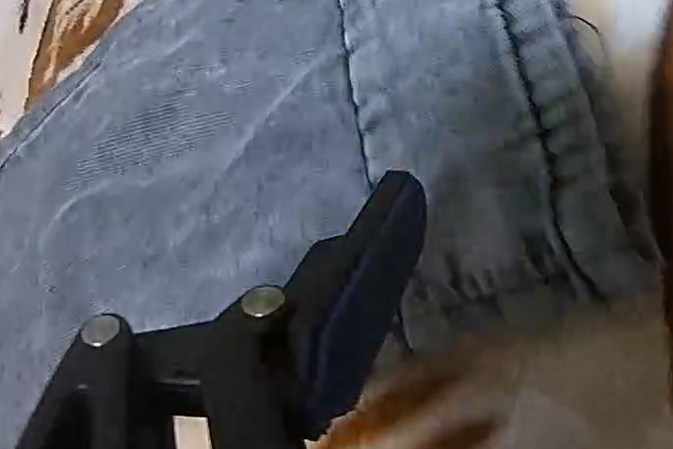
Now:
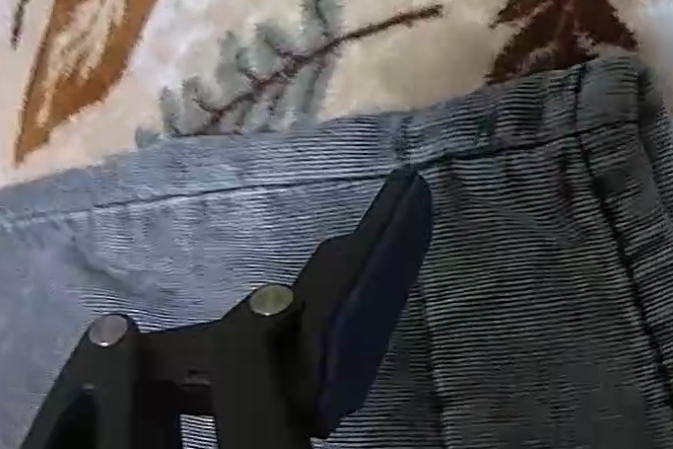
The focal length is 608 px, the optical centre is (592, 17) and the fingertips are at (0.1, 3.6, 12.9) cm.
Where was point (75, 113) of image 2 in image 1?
[79, 54]
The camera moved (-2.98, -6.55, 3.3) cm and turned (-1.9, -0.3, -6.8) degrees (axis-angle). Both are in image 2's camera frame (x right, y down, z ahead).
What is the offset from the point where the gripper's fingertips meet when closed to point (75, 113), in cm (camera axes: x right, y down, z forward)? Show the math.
Same point in image 1: (79, 54)
Lens distortion: too large to triangulate
Estimated depth ≈ 20.7 cm
Right of the camera ≈ -24.5 cm
Down from the camera ≈ 4.6 cm
Offset = (right, down, depth) − fingertips = (-24.5, 4.6, 20.7) − (0.1, 3.6, 12.9) = (-24.6, 1.0, 7.8) cm
If I closed now, would that point be between the fingertips? no
